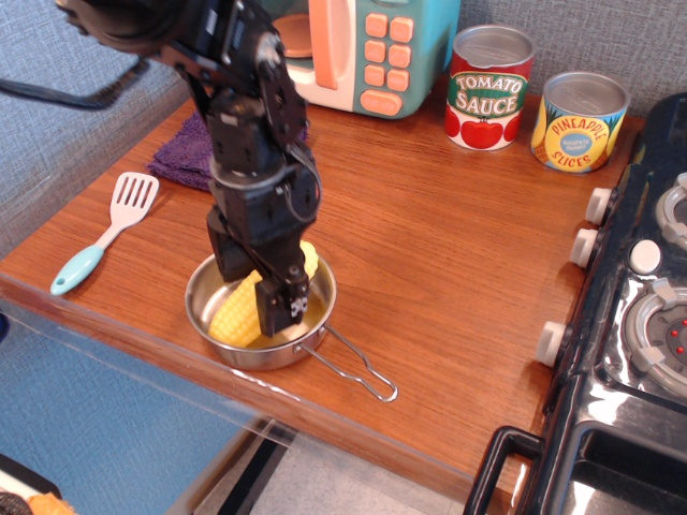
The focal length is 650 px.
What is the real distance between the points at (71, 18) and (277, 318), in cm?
20.4
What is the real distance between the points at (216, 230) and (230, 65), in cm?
15.0
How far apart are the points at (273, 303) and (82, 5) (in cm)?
19.1
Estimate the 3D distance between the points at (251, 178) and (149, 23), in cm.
12.6
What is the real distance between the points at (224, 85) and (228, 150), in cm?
4.4
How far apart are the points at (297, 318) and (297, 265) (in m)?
0.058
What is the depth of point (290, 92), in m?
0.315
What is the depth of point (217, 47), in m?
0.262
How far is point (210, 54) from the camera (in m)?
0.263
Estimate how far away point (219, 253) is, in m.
0.411
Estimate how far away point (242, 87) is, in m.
0.283
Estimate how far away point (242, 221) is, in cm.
35.4
